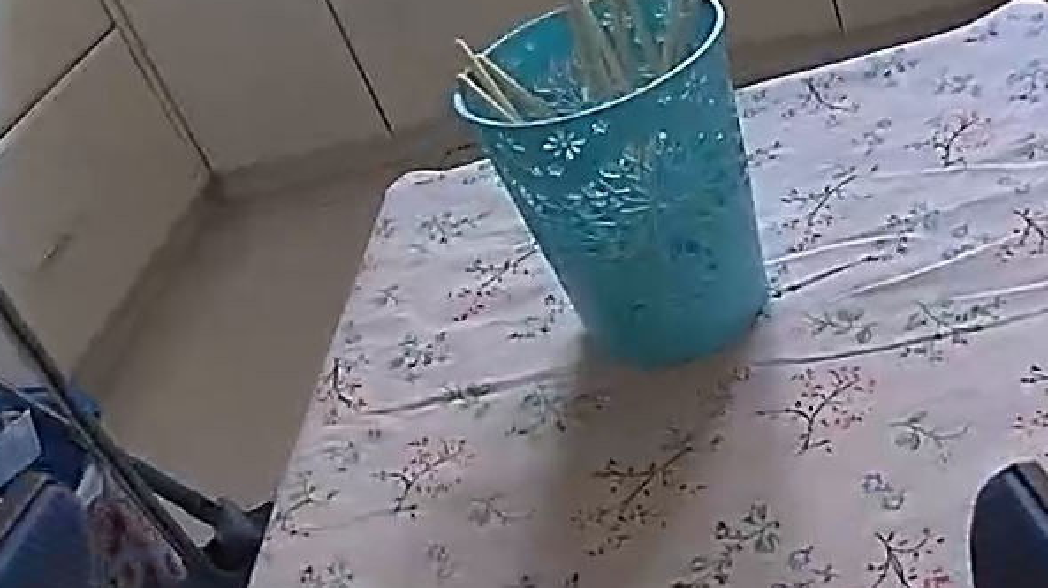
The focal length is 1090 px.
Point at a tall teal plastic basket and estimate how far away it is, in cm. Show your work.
Pixel: (628, 191)
Edge pixels: (514, 199), (746, 162)
Size in pixels = √((746 − 514)² + (199 − 162)²) = 235 px
Actual size ≈ 11.1 cm
Depth = focal length × actual size / size in pixels = 1090 × 11.1 / 235 = 51.5 cm
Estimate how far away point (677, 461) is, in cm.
48.9
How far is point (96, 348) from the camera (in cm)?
155.7
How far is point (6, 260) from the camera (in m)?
1.41
